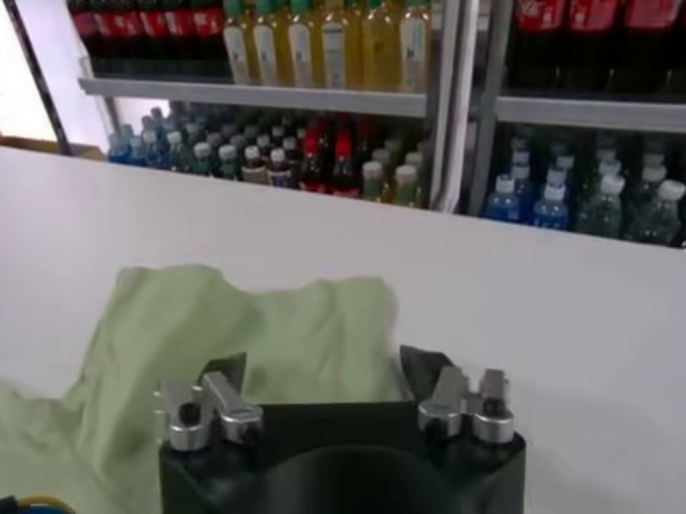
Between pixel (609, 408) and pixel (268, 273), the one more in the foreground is pixel (609, 408).
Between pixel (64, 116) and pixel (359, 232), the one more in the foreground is pixel (359, 232).
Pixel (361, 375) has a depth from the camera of 22.3cm.
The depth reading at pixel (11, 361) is 24.3cm.
